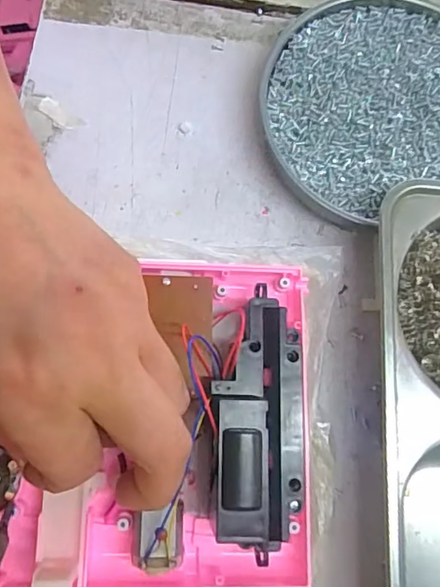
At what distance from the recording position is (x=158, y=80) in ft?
0.973

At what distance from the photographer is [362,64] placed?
290 mm

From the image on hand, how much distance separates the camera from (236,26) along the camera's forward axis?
1.002 ft

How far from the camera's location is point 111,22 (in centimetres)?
30.0

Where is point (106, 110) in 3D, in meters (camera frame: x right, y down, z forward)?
(-0.065, -0.105, 0.290)

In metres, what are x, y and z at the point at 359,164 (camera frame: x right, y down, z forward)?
(0.075, -0.070, 0.280)

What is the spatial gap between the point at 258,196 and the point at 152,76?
0.096 m

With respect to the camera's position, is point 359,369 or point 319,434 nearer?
point 319,434

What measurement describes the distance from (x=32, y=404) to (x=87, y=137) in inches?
6.89

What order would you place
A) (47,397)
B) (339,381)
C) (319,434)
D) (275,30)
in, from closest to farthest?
(47,397) → (319,434) → (339,381) → (275,30)

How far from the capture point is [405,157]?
0.922 feet

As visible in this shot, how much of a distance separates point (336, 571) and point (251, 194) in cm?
19.2

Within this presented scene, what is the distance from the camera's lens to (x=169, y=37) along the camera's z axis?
30.2 centimetres

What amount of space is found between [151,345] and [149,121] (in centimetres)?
15.8

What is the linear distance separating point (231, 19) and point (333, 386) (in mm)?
221

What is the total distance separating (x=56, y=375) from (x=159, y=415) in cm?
3.8

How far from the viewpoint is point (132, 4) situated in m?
0.302

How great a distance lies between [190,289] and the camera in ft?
0.776

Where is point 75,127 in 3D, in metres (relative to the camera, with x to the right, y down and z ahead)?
(-0.081, -0.094, 0.285)

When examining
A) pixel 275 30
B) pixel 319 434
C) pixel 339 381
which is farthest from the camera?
pixel 275 30

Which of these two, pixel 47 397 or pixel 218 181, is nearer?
pixel 47 397

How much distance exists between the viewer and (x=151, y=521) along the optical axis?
212mm
